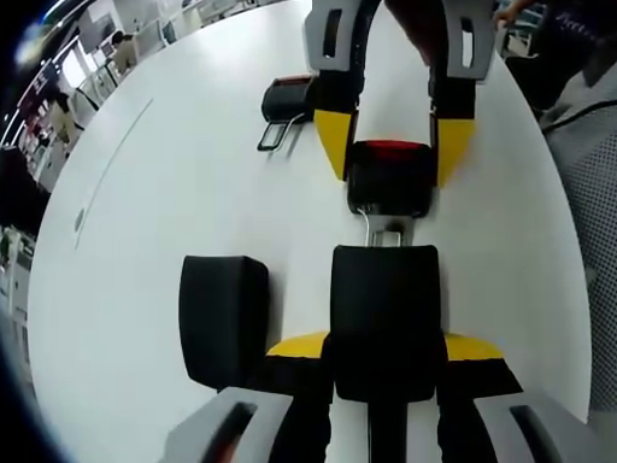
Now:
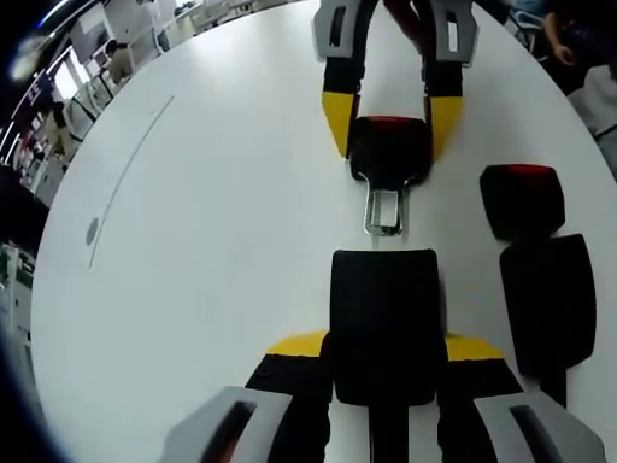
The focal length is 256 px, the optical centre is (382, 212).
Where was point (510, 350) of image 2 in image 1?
hidden
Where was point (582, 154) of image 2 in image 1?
[520, 154]
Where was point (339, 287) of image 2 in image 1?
on the gripper
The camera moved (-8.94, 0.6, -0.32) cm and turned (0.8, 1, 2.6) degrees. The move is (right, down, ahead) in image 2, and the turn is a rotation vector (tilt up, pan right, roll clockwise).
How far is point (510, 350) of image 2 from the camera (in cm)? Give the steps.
In image 1: hidden, so can't triangulate
Depth by eye: about 11.9 cm
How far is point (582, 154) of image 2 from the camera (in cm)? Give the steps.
In image 1: (520, 154)
Lens distortion: too large to triangulate
Depth by eye: about 19.1 cm
